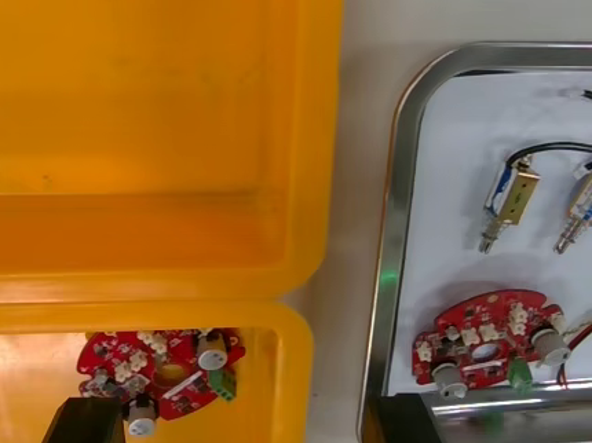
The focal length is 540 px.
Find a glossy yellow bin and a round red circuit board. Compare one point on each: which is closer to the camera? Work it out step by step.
Glossy yellow bin: pixel (110, 68), depth ≈ 25.5 cm
Round red circuit board: pixel (168, 368), depth ≈ 31.4 cm
Depths: 25.5 < 31.4
Closer: glossy yellow bin
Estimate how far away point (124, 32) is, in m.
0.25
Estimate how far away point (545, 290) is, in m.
0.33
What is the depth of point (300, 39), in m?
0.19
